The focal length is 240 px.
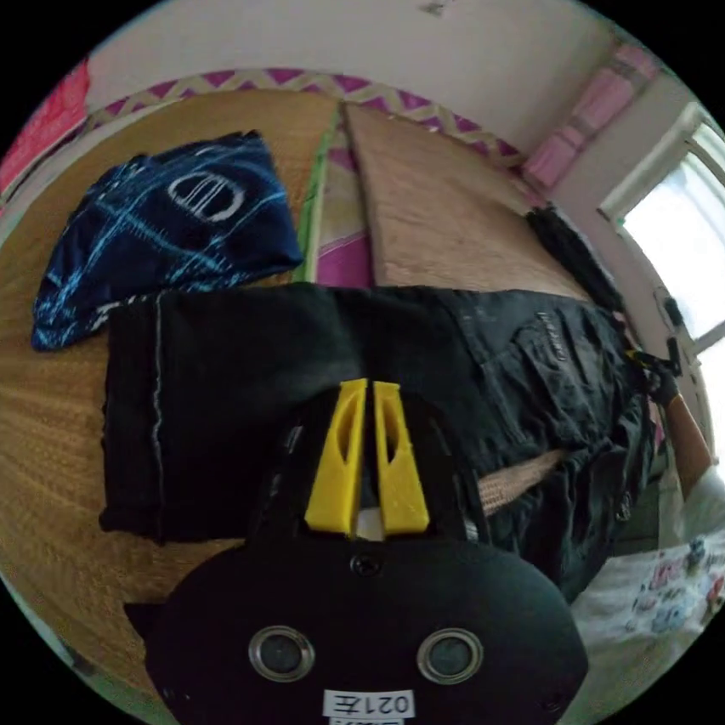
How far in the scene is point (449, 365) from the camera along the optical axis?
21.1 centimetres

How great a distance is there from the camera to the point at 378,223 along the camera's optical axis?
11.40 inches

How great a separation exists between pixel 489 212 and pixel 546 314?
34.9 cm

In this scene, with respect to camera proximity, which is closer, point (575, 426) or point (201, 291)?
point (201, 291)

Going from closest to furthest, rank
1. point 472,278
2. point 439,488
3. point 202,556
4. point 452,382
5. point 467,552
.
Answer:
point 467,552 < point 439,488 < point 202,556 < point 452,382 < point 472,278

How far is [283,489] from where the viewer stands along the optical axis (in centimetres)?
6.7

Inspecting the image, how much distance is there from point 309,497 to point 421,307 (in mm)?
203

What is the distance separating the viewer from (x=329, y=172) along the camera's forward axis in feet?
1.15

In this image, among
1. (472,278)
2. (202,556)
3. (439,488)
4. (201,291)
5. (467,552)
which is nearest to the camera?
(467,552)

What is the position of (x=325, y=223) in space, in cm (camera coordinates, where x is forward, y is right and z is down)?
(27.8, -4.9, -17.8)

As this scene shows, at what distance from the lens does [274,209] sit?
0.18 m

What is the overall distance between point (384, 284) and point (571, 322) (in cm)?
40.7

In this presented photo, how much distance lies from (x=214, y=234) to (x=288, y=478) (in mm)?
197

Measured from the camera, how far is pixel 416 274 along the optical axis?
26.9 cm

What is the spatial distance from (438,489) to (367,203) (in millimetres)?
357

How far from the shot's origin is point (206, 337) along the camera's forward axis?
13.9cm

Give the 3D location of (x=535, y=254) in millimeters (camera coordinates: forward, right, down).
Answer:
(491, 443, -290)

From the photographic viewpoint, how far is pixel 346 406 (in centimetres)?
10.3

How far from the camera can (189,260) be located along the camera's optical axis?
0.15m

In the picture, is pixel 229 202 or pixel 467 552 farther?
pixel 229 202

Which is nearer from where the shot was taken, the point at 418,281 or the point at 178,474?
the point at 178,474
